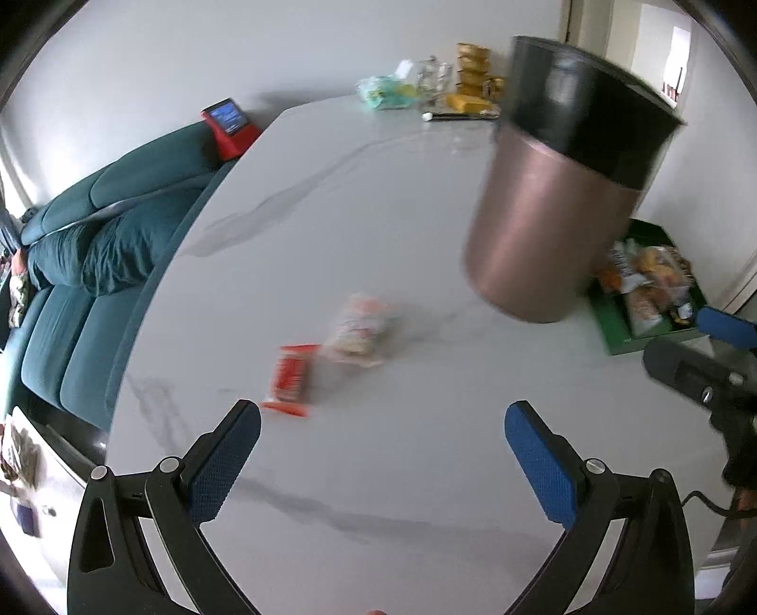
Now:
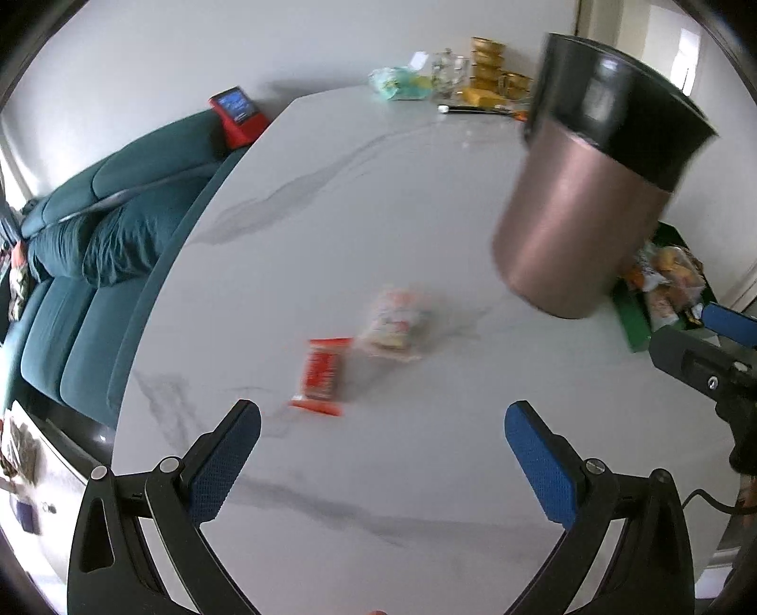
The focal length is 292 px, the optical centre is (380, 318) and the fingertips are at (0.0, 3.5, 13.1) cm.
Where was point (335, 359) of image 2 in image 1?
[303, 364]
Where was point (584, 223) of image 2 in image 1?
[549, 225]
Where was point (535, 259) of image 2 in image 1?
[504, 263]
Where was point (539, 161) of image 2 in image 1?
[502, 166]
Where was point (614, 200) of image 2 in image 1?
[579, 202]
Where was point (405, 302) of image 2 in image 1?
[372, 309]
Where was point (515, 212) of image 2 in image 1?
[483, 218]
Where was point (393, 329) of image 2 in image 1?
[359, 336]
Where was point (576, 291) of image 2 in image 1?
[547, 294]
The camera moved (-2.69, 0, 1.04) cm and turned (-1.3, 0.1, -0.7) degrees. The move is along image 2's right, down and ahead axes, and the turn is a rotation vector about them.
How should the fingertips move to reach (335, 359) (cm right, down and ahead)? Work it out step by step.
In image 1: (303, 364)
Lens distortion: small
Corrected for the turn = (303, 364) rotated by (1.3, -0.1, 0.7) degrees = (302, 356)
Parallax in x = 302 − 335 = -33 px
Pixels from centre = 302 − 380 = -78 px
Depth = (focal length × move right − pixels from centre × move ahead) ÷ parallax = (292 × (-2.69) − (-78) × 1.04) ÷ (-33) = (-785.48 − (-81.12)) ÷ (-33) = -704.36 ÷ (-33) = 21.3 cm
Right of the camera = (x − centre x) × depth ÷ focal length = (335 − 380) × 21.3 ÷ 292 = -3.3 cm
Down from the camera = (y − centre y) × depth ÷ focal length = (359 − 318) × 21.3 ÷ 292 = 3.0 cm
From the fingertips = (right, down, depth) − fingertips = (-3.3, 3.0, 21.3) − (0.0, 3.5, 13.1) = (-3.3, -0.5, 8.2) cm
Between the fingers? no
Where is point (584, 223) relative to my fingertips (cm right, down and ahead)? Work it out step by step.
In image 1: (549, 225)
Lens distortion: too large to triangulate
Depth ≈ 16.4 cm
Right of the camera ≈ 14.8 cm
Down from the camera ≈ -6.9 cm
From the fingertips = (right, down, depth) − fingertips = (14.8, -6.9, 16.4) − (0.0, 3.5, 13.1) = (14.8, -10.4, 3.3) cm
Between the fingers? no
